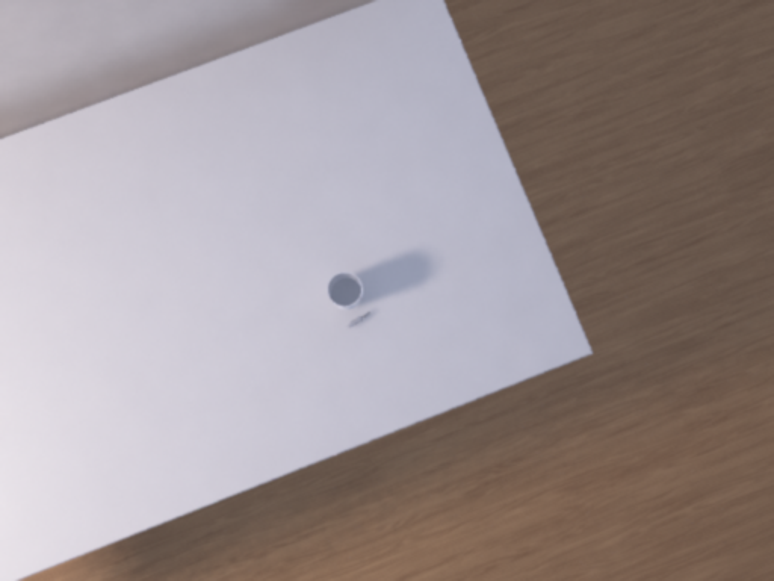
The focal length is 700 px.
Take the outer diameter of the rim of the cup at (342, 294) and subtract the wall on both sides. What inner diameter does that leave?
About 5.3 cm.

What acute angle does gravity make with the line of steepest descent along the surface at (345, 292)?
About 90°.

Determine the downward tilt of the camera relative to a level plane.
About 83°.

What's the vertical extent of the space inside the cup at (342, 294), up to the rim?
About 4.9 cm.

